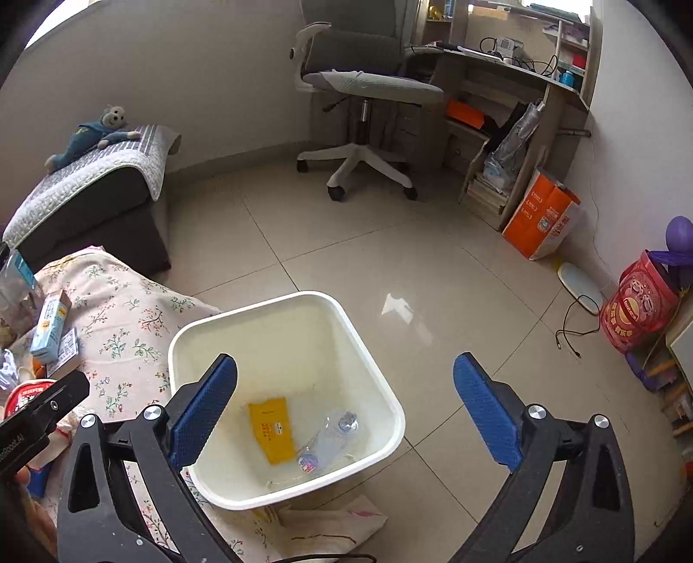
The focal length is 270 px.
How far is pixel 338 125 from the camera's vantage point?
120.7 cm

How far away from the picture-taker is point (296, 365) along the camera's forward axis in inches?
15.56

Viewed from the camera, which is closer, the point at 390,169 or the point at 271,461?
the point at 271,461

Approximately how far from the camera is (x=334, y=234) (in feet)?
2.84

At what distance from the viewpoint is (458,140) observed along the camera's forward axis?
1312 millimetres

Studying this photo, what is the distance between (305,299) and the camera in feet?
1.11

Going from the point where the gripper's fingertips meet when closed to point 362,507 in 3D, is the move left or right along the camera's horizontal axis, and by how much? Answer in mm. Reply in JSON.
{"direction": "right", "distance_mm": 27}

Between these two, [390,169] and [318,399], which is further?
[390,169]

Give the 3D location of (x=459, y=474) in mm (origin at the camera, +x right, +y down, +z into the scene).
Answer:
(223, 378, 394)

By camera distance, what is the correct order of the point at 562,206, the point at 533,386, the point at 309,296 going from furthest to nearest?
the point at 562,206
the point at 533,386
the point at 309,296

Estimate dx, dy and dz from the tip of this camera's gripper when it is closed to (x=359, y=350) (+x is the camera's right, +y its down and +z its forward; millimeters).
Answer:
(13, 38, 161)

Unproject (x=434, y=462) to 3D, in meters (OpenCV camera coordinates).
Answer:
(0.171, 0.350, 0.414)

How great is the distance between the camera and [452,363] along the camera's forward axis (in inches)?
22.73

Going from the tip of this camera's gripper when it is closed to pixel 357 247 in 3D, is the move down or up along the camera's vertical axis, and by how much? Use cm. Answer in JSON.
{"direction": "up", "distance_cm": 14.5}

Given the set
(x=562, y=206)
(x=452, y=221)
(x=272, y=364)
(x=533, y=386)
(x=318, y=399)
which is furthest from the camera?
(x=452, y=221)

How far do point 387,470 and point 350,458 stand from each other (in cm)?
8.2

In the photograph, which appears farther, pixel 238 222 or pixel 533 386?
pixel 238 222

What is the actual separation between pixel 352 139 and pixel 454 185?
58.4 cm

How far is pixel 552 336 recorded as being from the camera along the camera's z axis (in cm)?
64.3

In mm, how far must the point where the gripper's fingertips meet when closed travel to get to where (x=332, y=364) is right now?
273

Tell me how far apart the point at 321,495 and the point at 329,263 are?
59.5cm

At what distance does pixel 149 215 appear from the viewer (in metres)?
0.54

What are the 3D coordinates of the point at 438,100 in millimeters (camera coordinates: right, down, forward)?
(363, -722, 834)

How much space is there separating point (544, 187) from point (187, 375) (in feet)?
3.75

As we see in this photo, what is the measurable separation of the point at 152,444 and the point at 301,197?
3.444 feet

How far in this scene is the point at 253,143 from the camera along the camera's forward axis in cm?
114.6

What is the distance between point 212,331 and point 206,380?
245 millimetres
